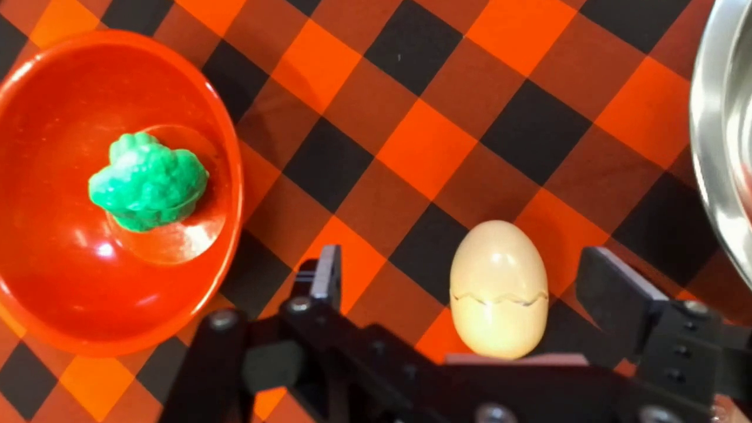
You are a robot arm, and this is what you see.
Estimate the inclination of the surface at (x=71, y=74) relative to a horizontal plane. 73 degrees
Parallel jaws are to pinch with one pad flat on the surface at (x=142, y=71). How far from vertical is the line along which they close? 70 degrees
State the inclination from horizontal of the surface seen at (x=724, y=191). 3 degrees
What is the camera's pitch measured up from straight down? 12 degrees
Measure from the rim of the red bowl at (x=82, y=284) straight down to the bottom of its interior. 5.5 centimeters
